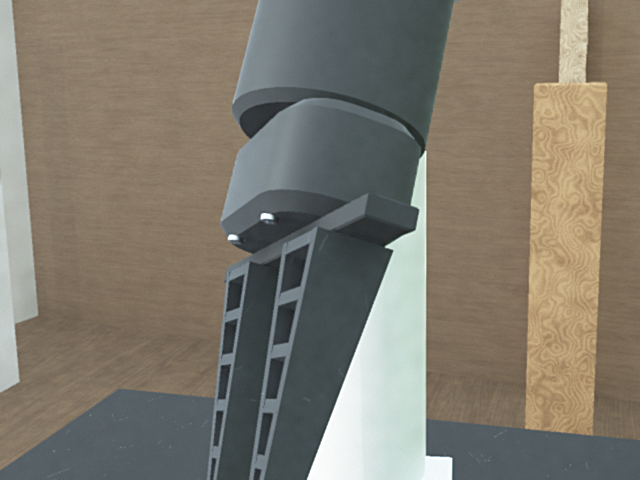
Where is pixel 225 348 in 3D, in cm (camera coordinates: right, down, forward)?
(-3.0, 3.4, 28.4)

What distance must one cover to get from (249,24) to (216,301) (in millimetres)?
1341

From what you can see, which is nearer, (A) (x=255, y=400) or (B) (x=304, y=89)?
(B) (x=304, y=89)

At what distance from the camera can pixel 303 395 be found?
0.723 feet

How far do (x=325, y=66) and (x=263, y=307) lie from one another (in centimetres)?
7.5

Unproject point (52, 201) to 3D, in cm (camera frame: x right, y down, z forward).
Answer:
(-142.5, -20.5, 479.7)

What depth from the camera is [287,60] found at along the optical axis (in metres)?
0.249

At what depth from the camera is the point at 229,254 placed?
14.263 feet

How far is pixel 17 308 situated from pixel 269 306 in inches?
191.84

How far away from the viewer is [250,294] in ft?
0.892

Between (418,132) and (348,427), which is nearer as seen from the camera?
(418,132)

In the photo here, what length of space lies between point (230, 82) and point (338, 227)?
4.038 metres

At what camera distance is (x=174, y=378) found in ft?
12.991

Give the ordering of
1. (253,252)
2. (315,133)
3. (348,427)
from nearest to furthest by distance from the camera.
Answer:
(315,133) → (253,252) → (348,427)

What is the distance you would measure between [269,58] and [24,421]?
3538mm

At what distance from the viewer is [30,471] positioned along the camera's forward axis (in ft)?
3.617

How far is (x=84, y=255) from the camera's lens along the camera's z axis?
15.635ft

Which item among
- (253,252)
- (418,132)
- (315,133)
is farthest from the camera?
(253,252)

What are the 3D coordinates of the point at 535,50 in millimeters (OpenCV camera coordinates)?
(842, -741, 3520)

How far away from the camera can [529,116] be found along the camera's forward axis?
357.8 centimetres

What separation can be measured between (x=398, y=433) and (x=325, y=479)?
2.30 inches

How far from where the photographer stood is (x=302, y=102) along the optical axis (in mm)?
241

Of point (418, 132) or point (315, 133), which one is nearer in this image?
point (315, 133)
